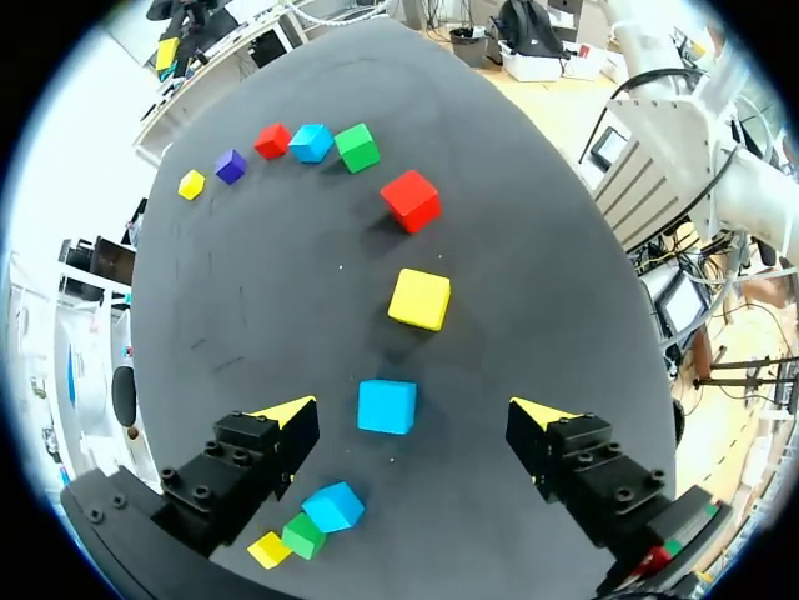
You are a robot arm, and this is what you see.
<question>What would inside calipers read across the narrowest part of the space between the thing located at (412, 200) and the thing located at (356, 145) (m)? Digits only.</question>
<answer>0.053</answer>
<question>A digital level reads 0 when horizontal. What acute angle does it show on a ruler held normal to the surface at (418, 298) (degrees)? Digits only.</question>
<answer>90</answer>
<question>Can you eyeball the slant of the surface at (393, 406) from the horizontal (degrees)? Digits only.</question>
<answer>2</answer>
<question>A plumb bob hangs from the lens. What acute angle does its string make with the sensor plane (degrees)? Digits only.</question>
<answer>72</answer>
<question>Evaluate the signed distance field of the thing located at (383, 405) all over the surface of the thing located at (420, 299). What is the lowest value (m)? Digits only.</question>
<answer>0.033</answer>
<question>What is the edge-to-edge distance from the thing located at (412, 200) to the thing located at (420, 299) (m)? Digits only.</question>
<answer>0.035</answer>
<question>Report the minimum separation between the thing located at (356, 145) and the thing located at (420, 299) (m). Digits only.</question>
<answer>0.120</answer>
